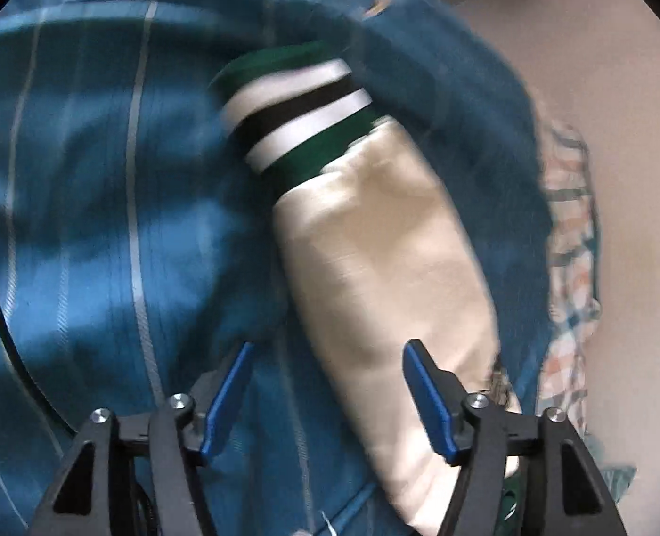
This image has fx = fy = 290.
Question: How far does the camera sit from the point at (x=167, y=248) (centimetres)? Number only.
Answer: 10.2

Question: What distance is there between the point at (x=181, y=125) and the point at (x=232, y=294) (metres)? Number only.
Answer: 0.079

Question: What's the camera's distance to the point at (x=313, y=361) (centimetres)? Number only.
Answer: 13.9

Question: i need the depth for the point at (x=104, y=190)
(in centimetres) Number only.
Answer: 8.7

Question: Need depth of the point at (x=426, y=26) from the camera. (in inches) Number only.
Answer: 7.0

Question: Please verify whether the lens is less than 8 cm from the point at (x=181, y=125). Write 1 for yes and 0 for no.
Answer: 0

